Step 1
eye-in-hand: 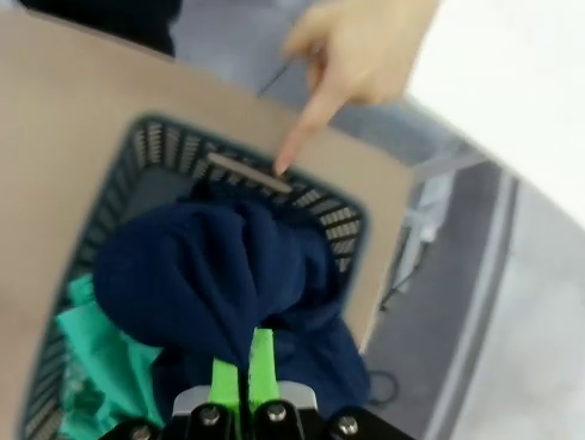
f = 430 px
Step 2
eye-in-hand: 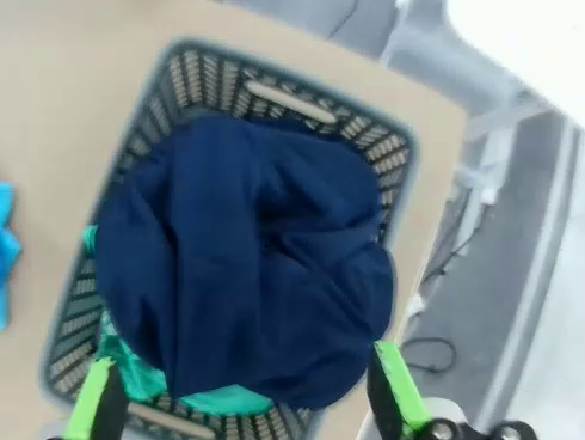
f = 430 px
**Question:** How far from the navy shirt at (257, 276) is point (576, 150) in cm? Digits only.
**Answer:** 185.7

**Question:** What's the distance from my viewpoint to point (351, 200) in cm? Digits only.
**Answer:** 30.6

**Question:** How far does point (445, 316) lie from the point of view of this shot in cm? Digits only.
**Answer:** 144.5

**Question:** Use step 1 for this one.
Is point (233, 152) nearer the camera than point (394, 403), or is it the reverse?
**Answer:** point (233, 152)

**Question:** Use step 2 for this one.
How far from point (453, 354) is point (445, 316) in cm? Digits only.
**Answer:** 14.7

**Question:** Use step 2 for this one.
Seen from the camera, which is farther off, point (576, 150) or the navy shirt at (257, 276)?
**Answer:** point (576, 150)

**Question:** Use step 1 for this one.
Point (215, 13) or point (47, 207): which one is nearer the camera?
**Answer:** point (47, 207)

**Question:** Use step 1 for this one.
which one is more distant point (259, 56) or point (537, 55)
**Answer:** point (259, 56)

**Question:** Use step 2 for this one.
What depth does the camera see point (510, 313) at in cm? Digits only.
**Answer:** 149.7

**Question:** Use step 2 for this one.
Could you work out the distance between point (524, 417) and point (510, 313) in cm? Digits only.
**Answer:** 40.1

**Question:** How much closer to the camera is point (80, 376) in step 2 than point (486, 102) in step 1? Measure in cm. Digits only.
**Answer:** 29.4

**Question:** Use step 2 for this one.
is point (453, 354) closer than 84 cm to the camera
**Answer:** No

